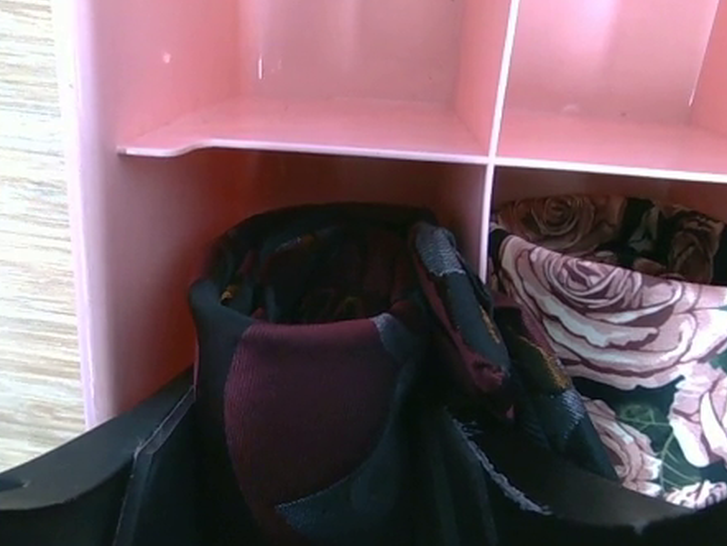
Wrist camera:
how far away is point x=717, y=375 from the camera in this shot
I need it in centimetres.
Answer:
It's roughly 9.9 centimetres from the lens.
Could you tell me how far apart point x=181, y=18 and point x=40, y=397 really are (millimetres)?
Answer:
Straight line: 141 millimetres.
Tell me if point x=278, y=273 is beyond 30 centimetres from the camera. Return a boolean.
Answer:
False
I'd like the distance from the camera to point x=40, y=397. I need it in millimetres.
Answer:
The camera is 206 millimetres from point x=40, y=397.
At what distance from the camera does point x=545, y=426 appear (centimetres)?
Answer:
10.3 centimetres or so.
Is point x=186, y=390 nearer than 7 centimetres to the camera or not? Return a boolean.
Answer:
False
